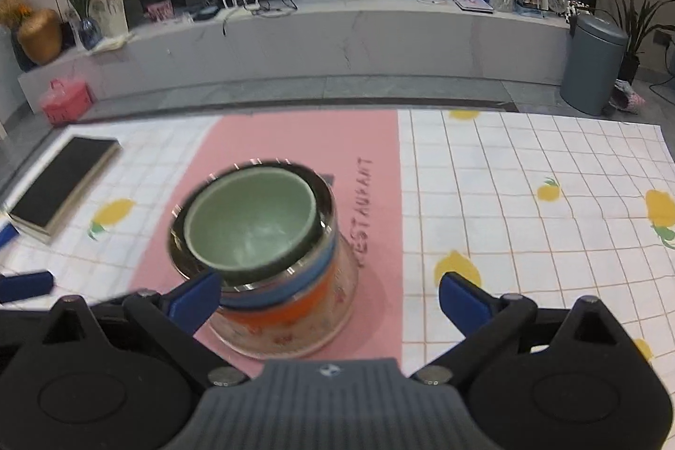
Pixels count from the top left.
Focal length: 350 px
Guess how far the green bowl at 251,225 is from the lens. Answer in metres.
around 0.283 m
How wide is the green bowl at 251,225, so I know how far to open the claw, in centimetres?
around 9.9 cm
